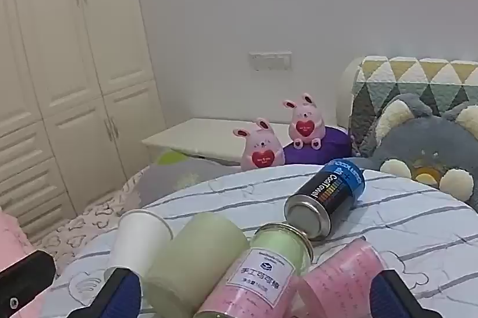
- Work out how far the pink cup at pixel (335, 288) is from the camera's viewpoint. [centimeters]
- Around 28.1 centimeters
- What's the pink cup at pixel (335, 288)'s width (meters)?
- Around 0.077 meters
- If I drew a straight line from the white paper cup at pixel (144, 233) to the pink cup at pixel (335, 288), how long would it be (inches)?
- Around 8.9 inches
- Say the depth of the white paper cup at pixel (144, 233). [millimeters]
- Around 398 millimeters
